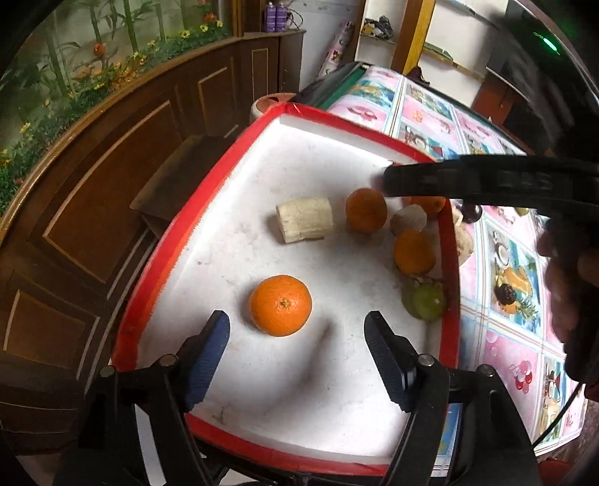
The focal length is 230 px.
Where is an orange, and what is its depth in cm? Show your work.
Location: (281, 301)
Edges: (251, 316), (309, 294)
Size in the image = sqrt((309 - 251)**2 + (316 - 294)**2) = 62 px
Physical size ~ 3.3 cm
Distance from the camera = focal length * physical size / size in the image = 230 * 3.3 / 62 = 12.2 cm
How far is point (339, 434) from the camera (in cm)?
10.6
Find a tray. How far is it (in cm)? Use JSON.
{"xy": [304, 400], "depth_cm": 11.6}
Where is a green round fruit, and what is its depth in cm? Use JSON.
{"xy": [427, 297], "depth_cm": 13.8}
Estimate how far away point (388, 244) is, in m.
0.176
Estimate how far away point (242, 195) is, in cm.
18.3
